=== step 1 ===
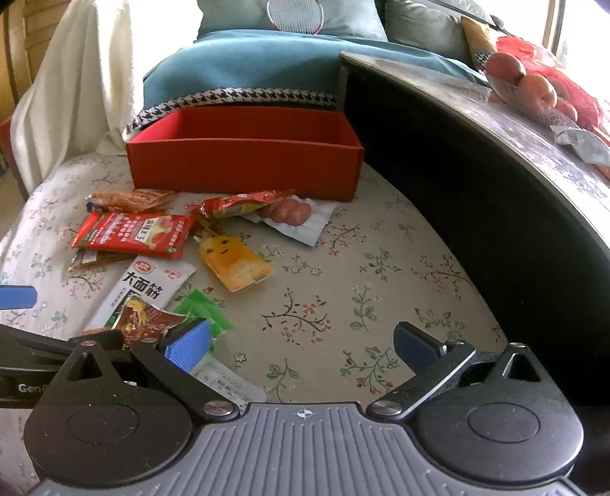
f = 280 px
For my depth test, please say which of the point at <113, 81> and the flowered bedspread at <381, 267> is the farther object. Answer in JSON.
{"estimate": "point at <113, 81>"}
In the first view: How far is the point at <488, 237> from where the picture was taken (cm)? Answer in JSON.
{"estimate_cm": 22.4}
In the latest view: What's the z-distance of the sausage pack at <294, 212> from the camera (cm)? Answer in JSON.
{"estimate_cm": 28.4}
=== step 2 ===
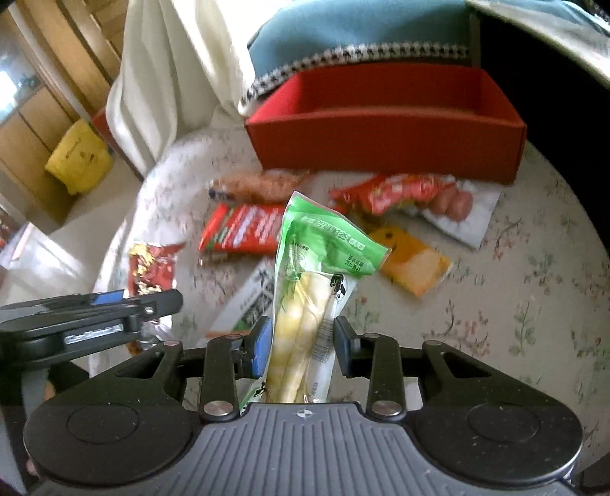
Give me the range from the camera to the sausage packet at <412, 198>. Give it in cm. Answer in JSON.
{"estimate_cm": 19.8}
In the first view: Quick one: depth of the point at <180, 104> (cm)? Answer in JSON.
{"estimate_cm": 39.6}
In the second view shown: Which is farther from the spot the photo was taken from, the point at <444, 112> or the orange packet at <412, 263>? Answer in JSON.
{"estimate": "point at <444, 112>"}
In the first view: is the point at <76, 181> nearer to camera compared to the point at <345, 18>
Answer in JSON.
{"estimate": true}
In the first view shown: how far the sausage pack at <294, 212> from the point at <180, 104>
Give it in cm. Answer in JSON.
{"estimate_cm": 31.1}
